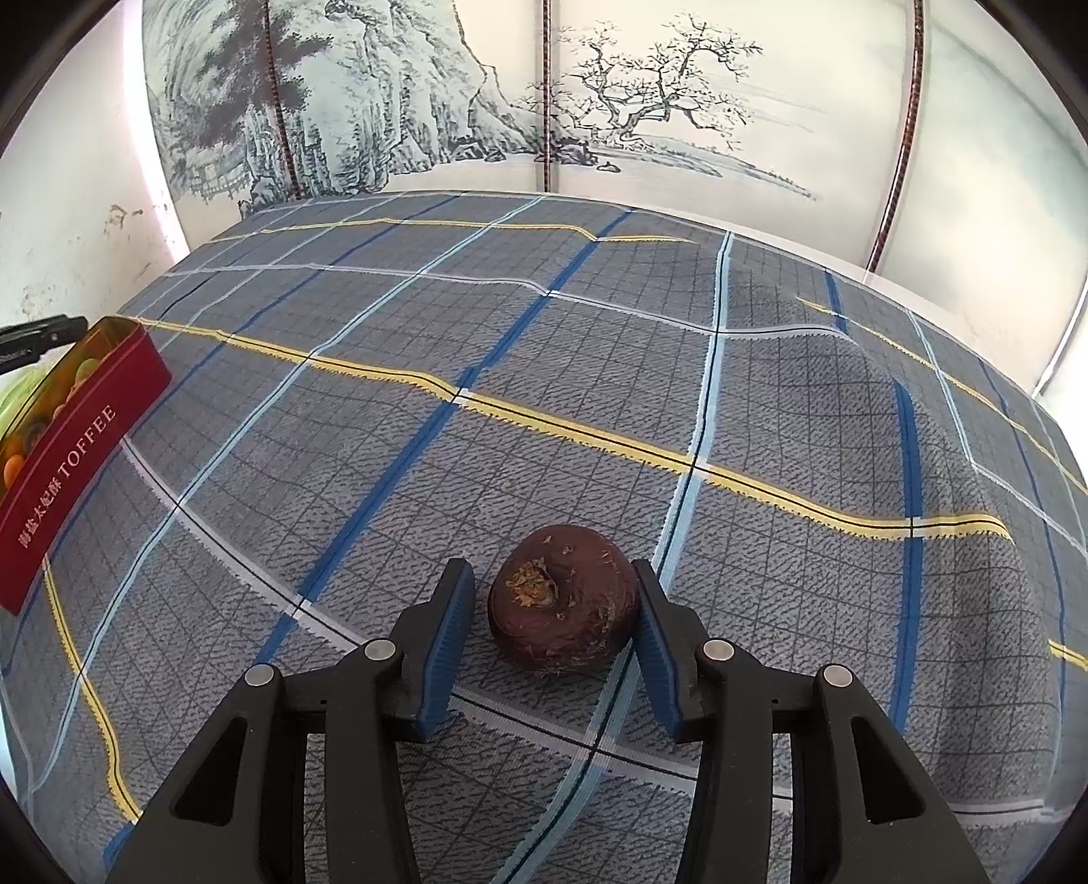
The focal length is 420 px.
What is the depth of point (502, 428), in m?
0.15
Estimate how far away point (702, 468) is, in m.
0.13
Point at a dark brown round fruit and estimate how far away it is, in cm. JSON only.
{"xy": [564, 596], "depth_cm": 9.2}
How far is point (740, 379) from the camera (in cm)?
15.9
